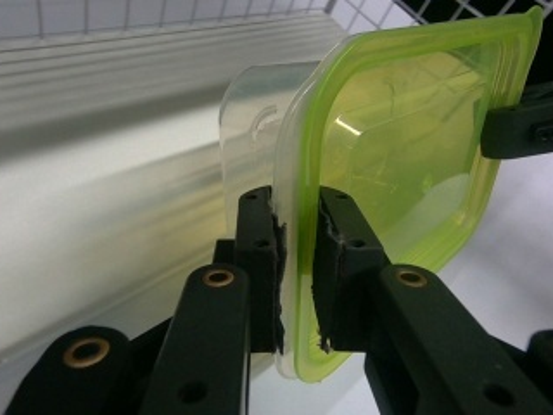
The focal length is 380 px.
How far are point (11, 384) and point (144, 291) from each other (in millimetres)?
55

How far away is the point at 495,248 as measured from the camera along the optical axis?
0.275m

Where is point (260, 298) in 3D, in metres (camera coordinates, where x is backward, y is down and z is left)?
(-0.081, 0.020, 0.004)

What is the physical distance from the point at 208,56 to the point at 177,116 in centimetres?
6.7

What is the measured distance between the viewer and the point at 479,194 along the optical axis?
0.686 feet

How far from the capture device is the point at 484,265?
0.855ft

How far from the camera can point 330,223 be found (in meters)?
0.090

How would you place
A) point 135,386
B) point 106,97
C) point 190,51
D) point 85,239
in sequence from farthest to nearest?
point 190,51
point 106,97
point 85,239
point 135,386

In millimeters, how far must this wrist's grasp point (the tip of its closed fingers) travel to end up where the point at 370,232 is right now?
34

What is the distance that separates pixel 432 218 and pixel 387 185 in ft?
0.131

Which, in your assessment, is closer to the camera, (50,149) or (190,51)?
(50,149)

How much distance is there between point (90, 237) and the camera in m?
0.152

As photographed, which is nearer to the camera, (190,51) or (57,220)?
(57,220)

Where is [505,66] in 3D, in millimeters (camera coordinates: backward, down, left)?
(-174, -64, -103)

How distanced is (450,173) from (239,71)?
0.487ft

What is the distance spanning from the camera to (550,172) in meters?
0.371

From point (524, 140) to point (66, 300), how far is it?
20.8 cm

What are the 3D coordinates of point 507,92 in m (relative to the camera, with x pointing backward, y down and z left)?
(-0.179, -0.053, -0.107)

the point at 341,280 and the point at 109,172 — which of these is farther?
the point at 109,172

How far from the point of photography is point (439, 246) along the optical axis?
20.3cm

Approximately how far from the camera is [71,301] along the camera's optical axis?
136mm

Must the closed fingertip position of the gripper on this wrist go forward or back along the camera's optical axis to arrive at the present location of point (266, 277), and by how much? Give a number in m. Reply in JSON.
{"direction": "back", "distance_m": 0.034}

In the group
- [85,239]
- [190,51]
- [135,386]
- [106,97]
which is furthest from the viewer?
[190,51]

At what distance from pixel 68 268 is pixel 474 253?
0.249 meters

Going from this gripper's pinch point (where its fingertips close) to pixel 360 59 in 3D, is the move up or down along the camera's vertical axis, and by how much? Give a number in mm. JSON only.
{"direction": "up", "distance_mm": 44}

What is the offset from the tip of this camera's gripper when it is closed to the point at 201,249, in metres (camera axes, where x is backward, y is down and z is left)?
(-0.056, 0.012, 0.038)

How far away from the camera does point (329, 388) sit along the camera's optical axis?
171mm
